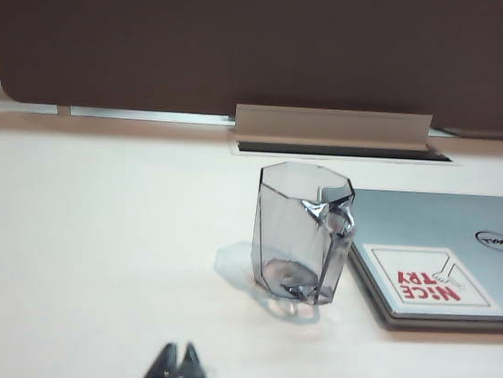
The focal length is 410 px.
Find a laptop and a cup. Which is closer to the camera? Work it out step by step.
Laptop: at (427, 251), depth ≈ 41.7 cm
Cup: at (304, 222), depth ≈ 31.2 cm
Compare the depths: 31.2 < 41.7
Answer: cup
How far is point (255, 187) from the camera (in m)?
0.56
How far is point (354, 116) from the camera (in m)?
0.76
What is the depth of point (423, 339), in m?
0.34
